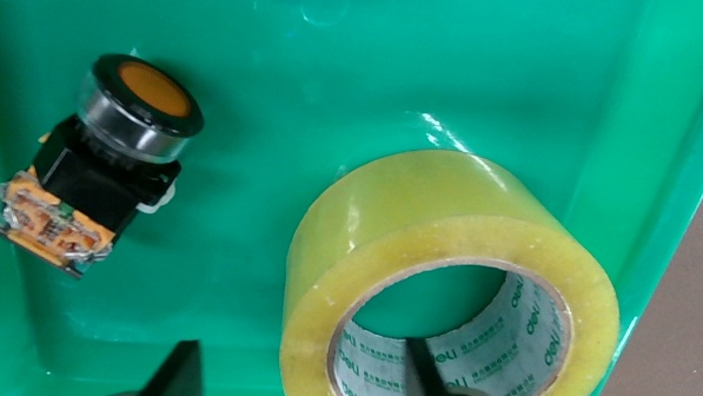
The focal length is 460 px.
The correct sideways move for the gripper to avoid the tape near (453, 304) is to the left.
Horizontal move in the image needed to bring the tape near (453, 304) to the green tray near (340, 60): left.
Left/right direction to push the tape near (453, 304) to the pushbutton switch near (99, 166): left.
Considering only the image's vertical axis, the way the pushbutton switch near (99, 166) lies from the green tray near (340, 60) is down.
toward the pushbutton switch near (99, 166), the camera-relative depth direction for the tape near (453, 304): closer
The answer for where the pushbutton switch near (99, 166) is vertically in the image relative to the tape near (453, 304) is up.
